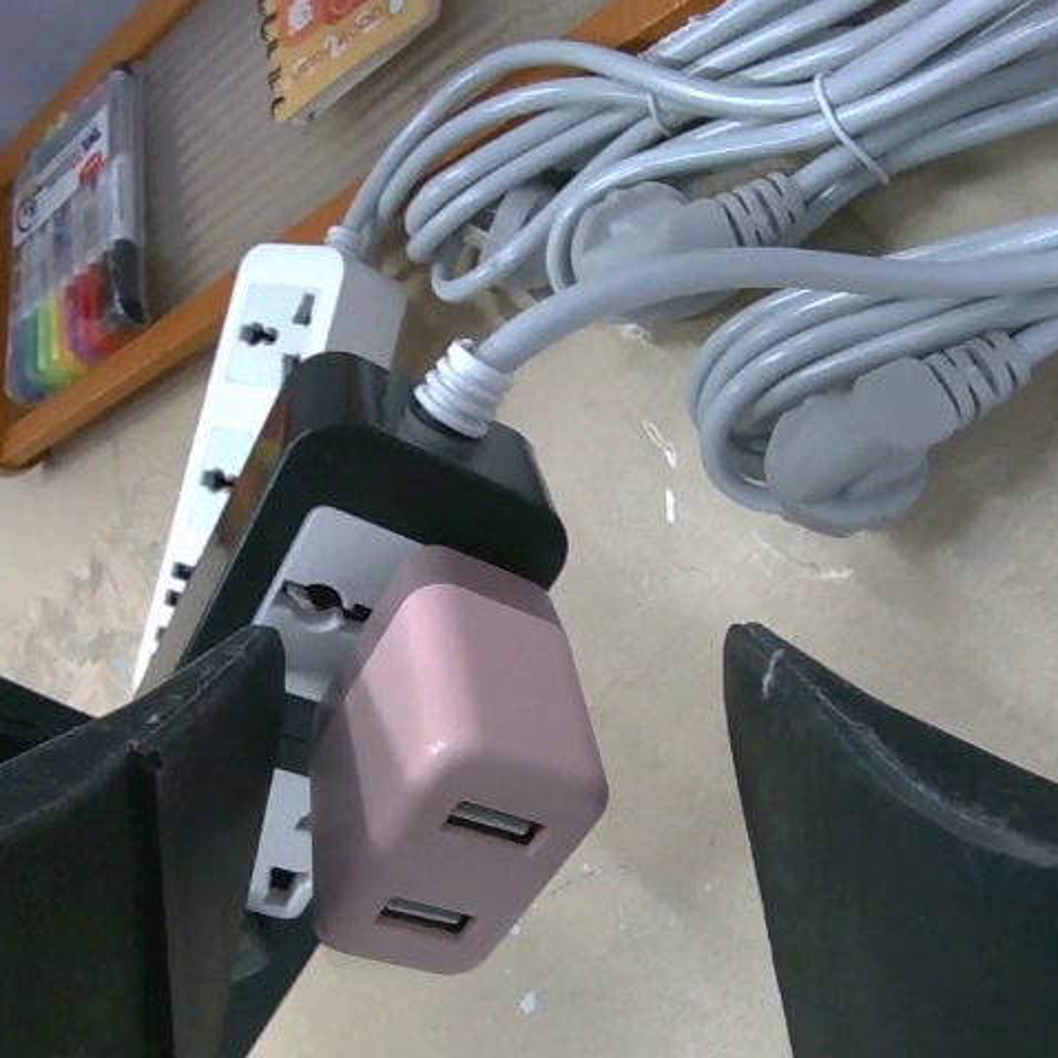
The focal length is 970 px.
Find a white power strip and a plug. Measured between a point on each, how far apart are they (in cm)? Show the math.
White power strip: at (317, 304), depth ≈ 28.7 cm
Plug: at (459, 780), depth ≈ 11.7 cm
Difference across the image ≈ 11.3 cm
Depth difference = 28.7 - 11.7 = 17.0 cm
Total distance = sqrt(difference across the image^2 + depth difference^2) = sqrt(11.3^2 + 17.0^2) = 20.4 cm
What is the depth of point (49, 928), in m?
0.074
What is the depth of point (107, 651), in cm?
46.3
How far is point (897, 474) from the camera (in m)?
0.211
